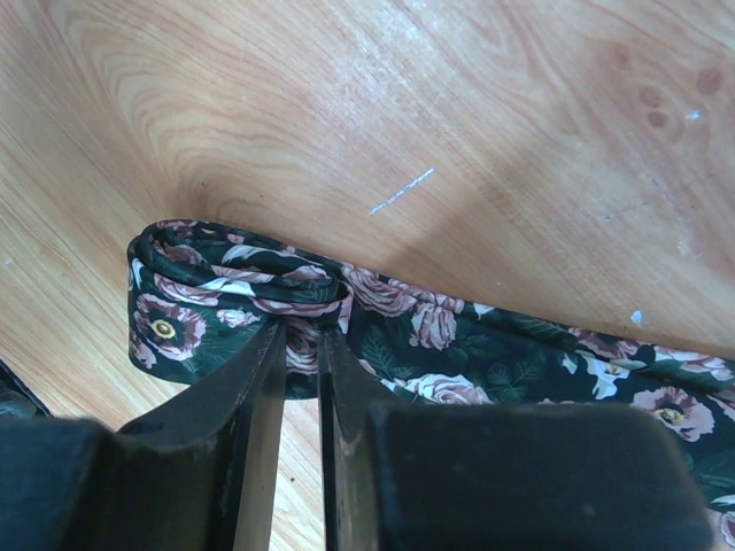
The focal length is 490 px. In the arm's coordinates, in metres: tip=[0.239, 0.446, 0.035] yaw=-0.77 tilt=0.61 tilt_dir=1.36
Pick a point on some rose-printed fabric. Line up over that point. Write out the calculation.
Rose-printed fabric: pixel (451, 350)
Spot straight below the gripper: (300, 332)
Gap right in the image: about 0.045 m
Gap up in the image: about -0.001 m
Image right, in the arm's axes = (cos(yaw), sin(yaw)) = (cos(-0.77), sin(-0.77)) = (0.718, -0.696)
Image up, in the arm's axes = (-sin(yaw), cos(yaw)) = (0.696, 0.718)
Move = gap right * image right + gap up * image up = 0.045 * (0.718, -0.696) + (-0.001) * (0.696, 0.718) = (0.032, -0.032) m
Goal = tip + move = (0.239, 0.446) + (0.032, -0.032) = (0.271, 0.414) m
Length of the move = sqrt(0.032^2 + (-0.032)^2) = 0.045 m
Lined up to begin with (within 0.02 m)? 0.045 >= 0.02, so no
